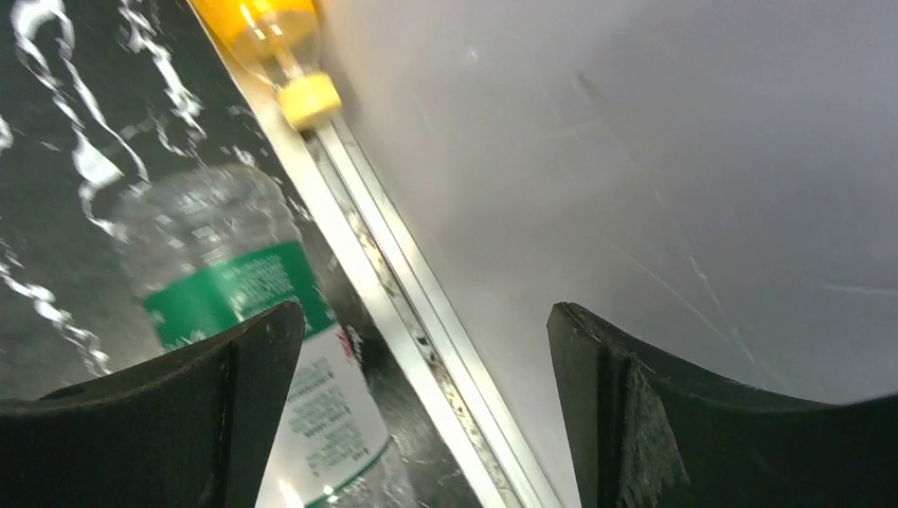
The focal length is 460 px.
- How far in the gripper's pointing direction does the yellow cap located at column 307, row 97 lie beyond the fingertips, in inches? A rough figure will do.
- Along the tool axis, the yellow cap located at column 307, row 97 sits beyond the tool tip by 5 in.
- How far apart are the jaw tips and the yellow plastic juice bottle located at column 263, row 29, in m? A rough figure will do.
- Straight-line range from the fingertips to the yellow plastic juice bottle located at column 263, row 29: 0.16 m.
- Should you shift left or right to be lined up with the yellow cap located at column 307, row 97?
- Compared with the jaws, the yellow cap located at column 307, row 97 is off to the left.
